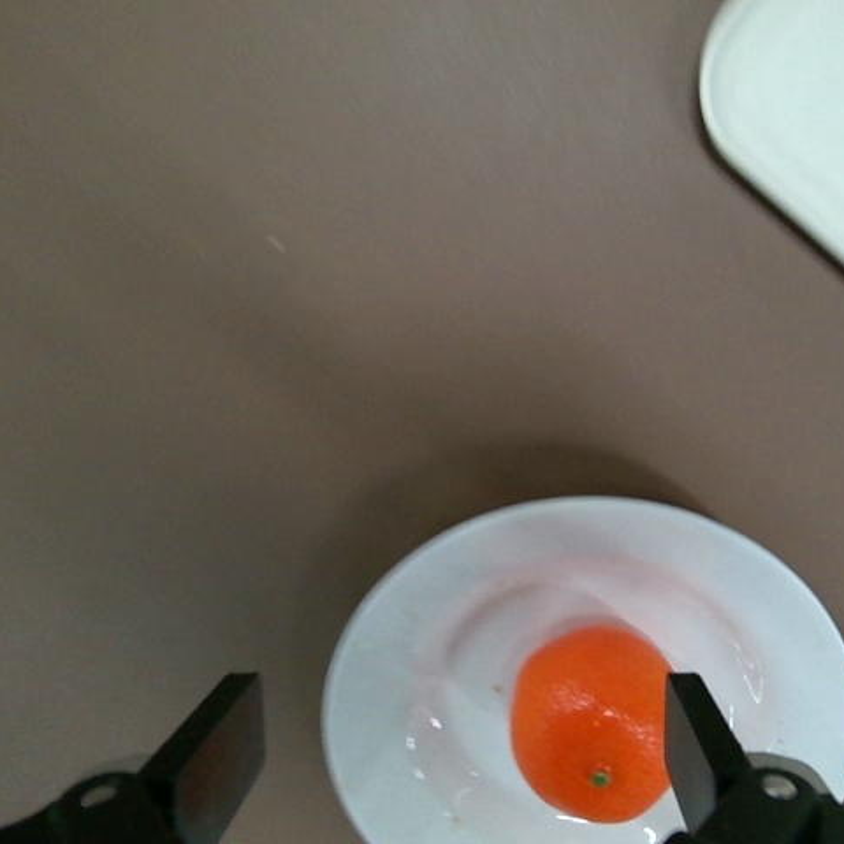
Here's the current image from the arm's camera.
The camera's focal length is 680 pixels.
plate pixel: (417, 640)
